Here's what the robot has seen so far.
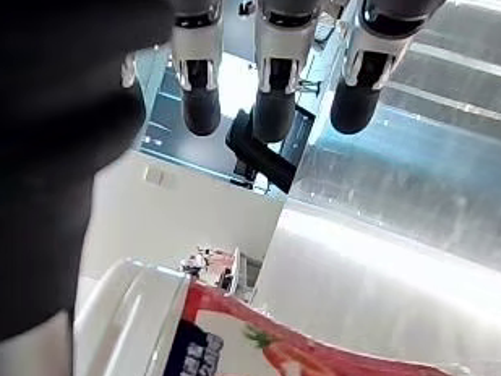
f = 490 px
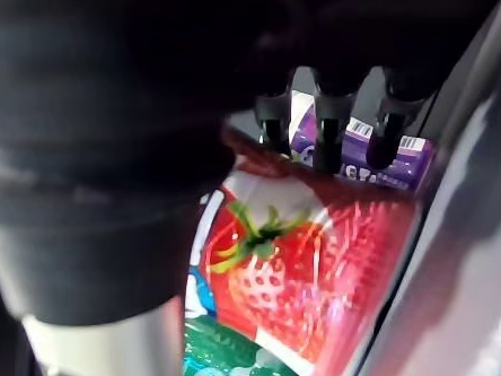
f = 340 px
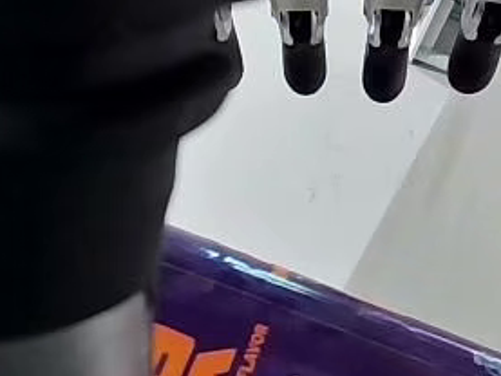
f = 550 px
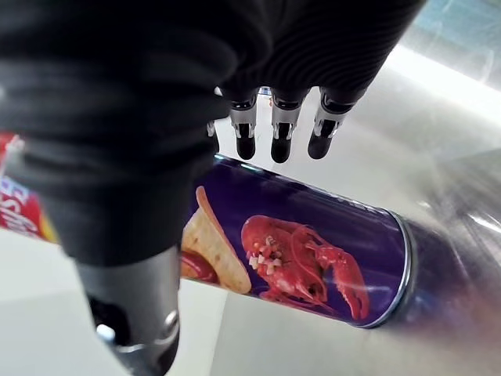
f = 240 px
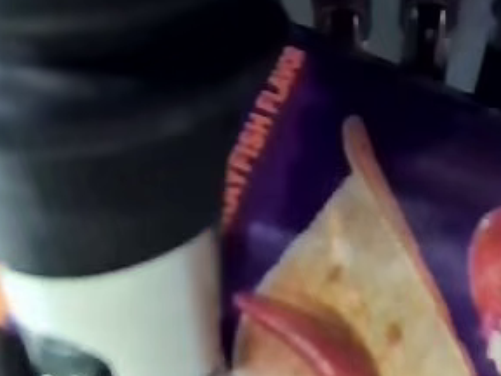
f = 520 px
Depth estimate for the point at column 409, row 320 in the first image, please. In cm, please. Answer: ~22 cm
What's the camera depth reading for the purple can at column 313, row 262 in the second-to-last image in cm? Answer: ~15 cm
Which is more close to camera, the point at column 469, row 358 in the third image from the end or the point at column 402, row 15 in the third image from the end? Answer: The point at column 469, row 358 in the third image from the end
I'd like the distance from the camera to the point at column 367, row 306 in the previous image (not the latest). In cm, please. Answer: ~16 cm
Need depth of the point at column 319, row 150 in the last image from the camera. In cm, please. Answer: ~9 cm
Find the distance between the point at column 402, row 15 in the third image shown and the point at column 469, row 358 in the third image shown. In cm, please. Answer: ~10 cm
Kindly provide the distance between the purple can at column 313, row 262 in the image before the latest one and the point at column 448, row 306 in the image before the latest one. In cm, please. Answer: ~10 cm
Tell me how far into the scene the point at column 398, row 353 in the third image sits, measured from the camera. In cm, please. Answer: ~13 cm
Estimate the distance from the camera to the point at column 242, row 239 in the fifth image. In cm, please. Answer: ~9 cm
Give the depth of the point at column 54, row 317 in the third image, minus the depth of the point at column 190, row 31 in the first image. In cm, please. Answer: -10 cm
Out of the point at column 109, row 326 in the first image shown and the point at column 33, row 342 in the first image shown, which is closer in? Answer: The point at column 33, row 342 in the first image shown
